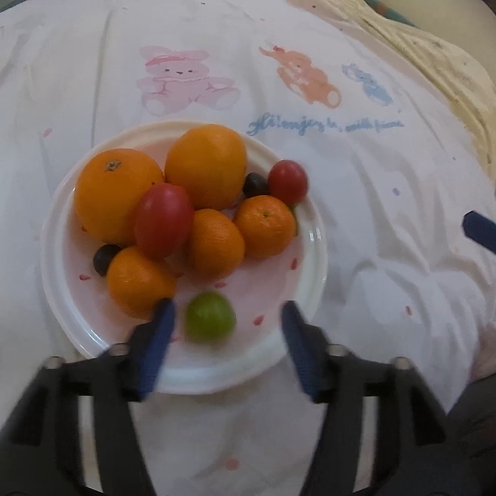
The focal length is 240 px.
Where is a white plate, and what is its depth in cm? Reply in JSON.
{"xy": [258, 288], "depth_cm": 16.3}
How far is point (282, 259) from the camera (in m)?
0.169
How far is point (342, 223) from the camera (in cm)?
18.8
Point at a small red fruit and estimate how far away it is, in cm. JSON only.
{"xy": [287, 179], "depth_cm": 15.6}
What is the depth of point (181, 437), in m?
0.116
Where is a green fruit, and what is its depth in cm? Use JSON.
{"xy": [209, 316], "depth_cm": 12.9}
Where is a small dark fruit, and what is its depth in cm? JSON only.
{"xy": [105, 253], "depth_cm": 13.4}
